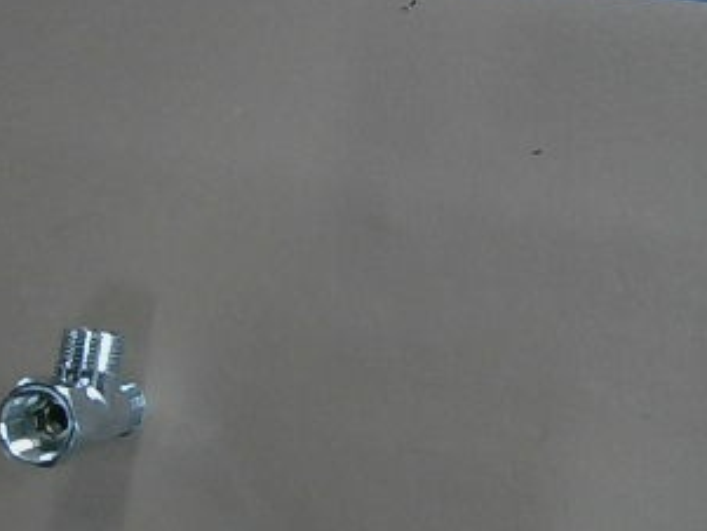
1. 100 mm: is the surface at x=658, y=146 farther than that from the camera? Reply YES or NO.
YES.
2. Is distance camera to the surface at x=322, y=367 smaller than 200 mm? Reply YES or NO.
NO.
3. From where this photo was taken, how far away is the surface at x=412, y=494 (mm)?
358 mm.
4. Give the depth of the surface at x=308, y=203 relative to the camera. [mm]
367 mm.
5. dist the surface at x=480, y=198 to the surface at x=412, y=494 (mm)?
100 mm.
